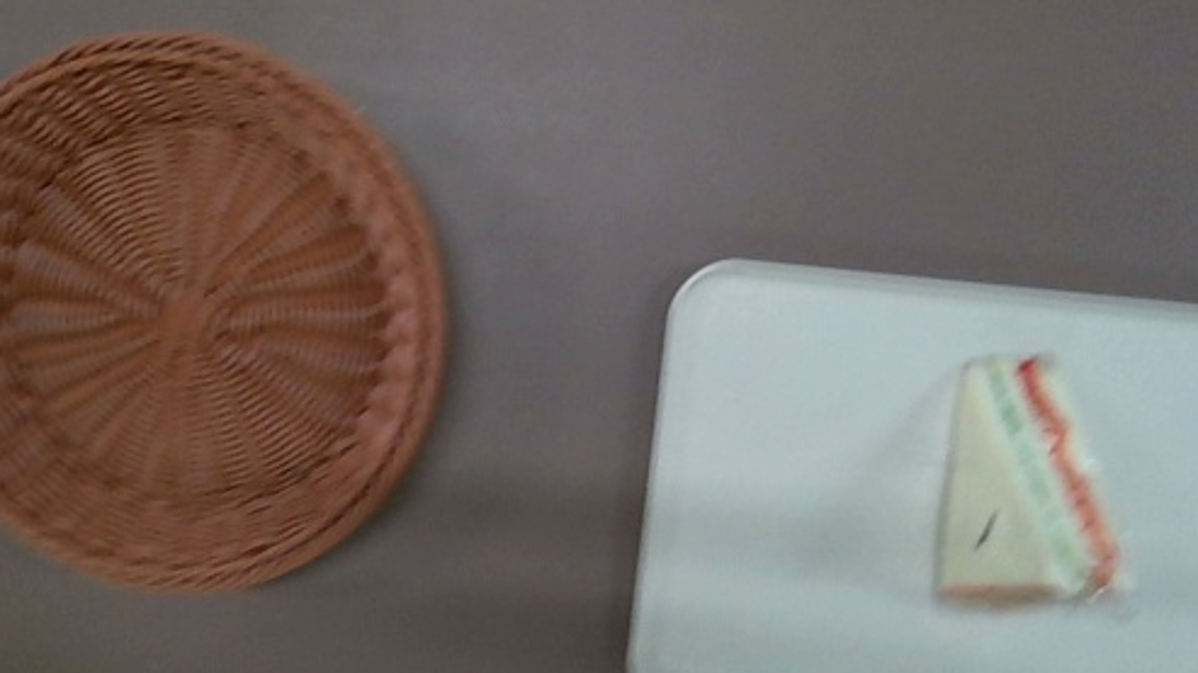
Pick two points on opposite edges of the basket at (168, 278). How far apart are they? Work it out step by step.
Physical span ≈ 29.0 cm
Opposite edges: (170, 35), (170, 589)
Span in the image = 589 - 35 = 554 px
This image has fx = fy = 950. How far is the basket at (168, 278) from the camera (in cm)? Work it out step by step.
Distance = focal length × physical span / span in the image = 950 × 29.0 / 554 = 49.7 cm
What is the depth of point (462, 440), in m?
0.551
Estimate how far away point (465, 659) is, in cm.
56.7
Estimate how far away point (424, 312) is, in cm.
48.8
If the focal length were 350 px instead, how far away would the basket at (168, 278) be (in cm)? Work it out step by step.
Distance = focal length × physical span / span in the image = 350 × 29.0 / 554 = 18.3 cm
